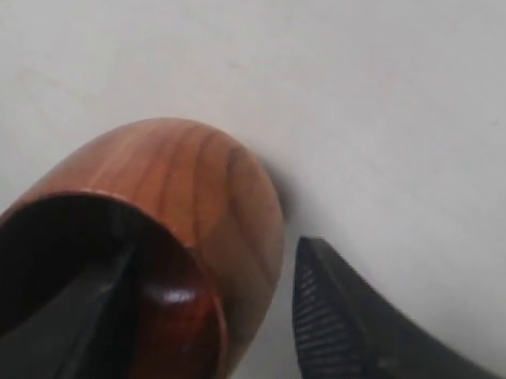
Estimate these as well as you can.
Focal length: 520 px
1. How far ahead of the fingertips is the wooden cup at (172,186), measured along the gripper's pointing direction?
0.3 in
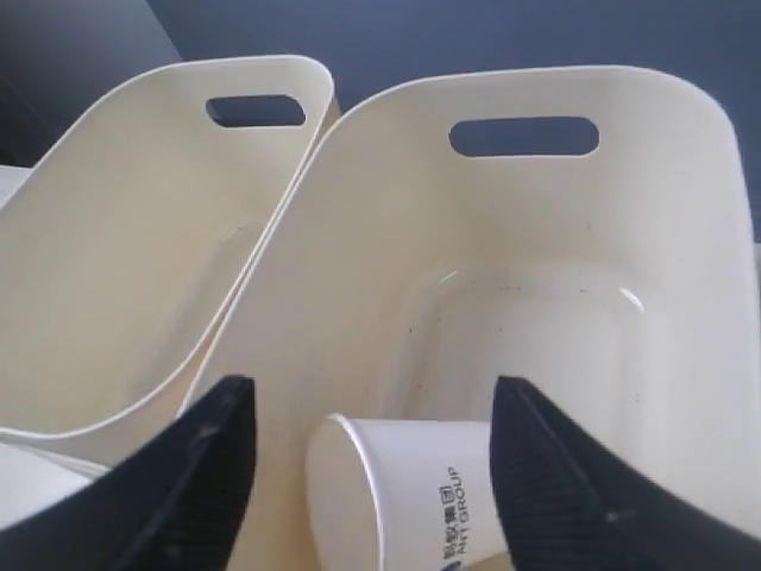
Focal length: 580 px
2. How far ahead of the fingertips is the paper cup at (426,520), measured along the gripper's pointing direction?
2.4 in
